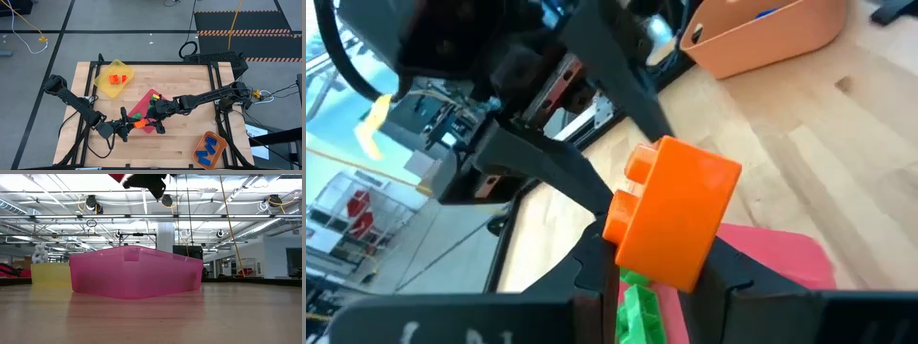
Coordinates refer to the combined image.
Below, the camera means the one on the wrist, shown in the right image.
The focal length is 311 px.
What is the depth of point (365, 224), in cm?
436.0
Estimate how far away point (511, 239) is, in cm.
68.5
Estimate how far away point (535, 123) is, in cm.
18.0
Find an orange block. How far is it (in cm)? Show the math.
Pixel: (669, 258)
Endpoints: (641, 274), (692, 146)
Size in pixels = sqrt((692 - 641)^2 + (274 - 146)^2) = 138 px
Real size: about 3.2 cm
Distance from the camera = focal length * real size / size in pixels = 311 * 3.2 / 138 = 7.2 cm
